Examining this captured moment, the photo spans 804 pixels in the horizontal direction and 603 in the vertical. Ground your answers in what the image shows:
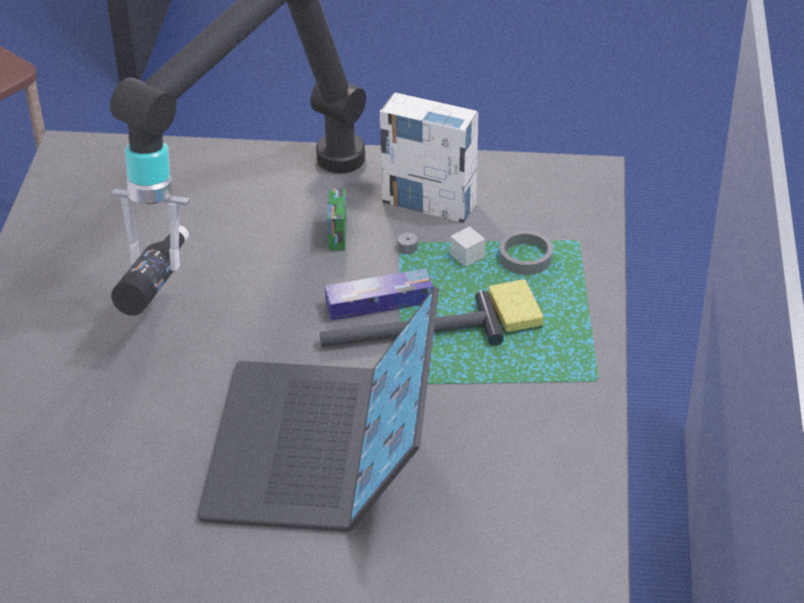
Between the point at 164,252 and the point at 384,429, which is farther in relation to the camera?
the point at 164,252

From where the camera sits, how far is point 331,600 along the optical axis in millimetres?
2311

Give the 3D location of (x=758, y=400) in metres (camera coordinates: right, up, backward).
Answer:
(0.534, -0.148, -2.461)

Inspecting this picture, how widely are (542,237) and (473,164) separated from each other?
18.0 cm

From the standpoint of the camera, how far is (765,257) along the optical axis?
246.7cm

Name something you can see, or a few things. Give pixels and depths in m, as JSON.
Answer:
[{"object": "block", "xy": [467, 246], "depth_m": 2.824}]

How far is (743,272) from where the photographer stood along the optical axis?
2708 mm

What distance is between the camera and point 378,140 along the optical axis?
4.400m

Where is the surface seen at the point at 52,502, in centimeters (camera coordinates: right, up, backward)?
(-52.4, -30.1, -245.5)

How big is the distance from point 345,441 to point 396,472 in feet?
0.765

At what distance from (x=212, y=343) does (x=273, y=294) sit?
15.5cm

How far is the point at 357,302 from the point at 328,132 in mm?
432

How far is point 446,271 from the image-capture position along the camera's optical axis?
2.842m

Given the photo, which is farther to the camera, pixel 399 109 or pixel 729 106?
pixel 729 106

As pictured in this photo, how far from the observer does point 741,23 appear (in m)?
4.817

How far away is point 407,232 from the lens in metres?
2.927

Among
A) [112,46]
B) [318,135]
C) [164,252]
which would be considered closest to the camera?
[164,252]

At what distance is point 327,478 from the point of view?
2.469m
